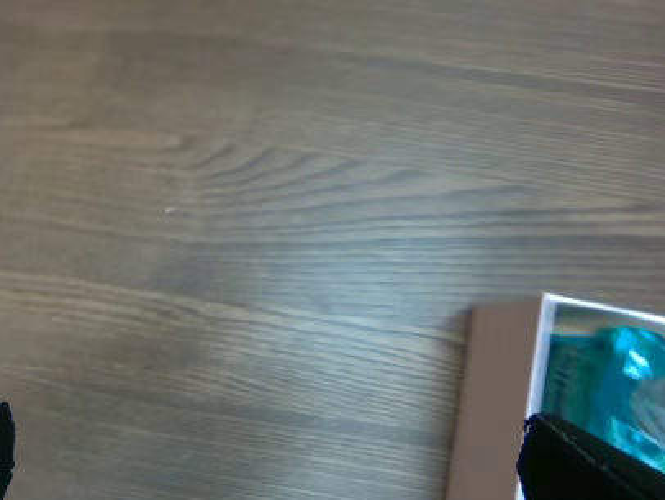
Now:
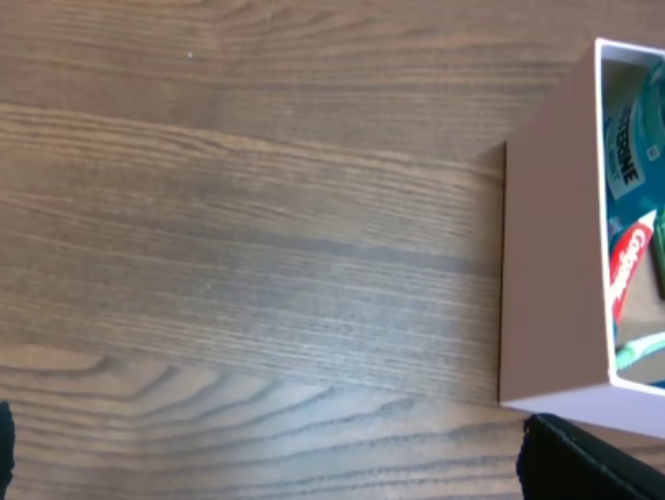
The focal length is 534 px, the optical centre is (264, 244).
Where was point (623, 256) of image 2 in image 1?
hidden
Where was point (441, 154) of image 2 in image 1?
[408, 319]
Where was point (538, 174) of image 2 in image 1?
[488, 382]
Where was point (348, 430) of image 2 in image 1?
out of view
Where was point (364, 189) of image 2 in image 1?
[331, 358]
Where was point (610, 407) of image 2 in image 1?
out of view
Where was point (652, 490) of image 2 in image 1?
on the gripper
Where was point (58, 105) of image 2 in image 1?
[45, 270]
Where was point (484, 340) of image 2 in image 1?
out of view
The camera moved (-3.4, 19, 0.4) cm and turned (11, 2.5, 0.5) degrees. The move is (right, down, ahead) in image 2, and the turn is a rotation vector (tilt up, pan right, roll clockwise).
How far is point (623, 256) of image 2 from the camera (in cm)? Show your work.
Match in image 1: hidden, so can't triangulate
Estimated depth ≈ 32.2 cm
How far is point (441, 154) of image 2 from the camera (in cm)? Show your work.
Match in image 1: (408, 319)
Lens distortion: small
Corrected for the turn = (408, 319) rotated by (-11, -2.5, -0.5) degrees = (390, 425)
Disparity in y = 425 - 154 = 271 px
Pixels from centre = 425 - 244 = 181 px
Depth = (focal length × move down - pixels from centre × move ahead) / disparity = (534 × 19 - 181 × 0.4) / 271 = (10146 - 72.4) / 271 = 10073.6 / 271 = 37.2 cm
